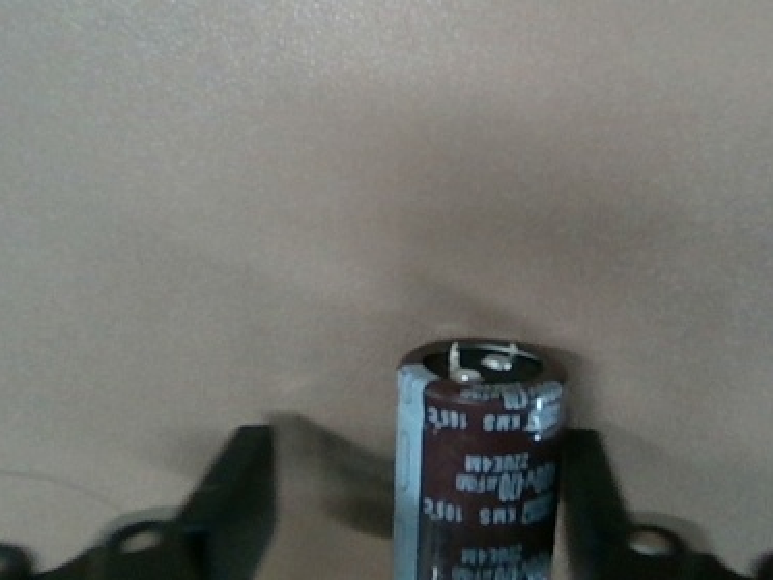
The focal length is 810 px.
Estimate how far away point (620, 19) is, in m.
0.15
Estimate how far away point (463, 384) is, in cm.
13.4
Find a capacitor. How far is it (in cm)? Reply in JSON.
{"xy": [481, 421], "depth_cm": 13.1}
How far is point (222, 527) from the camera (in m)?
0.13
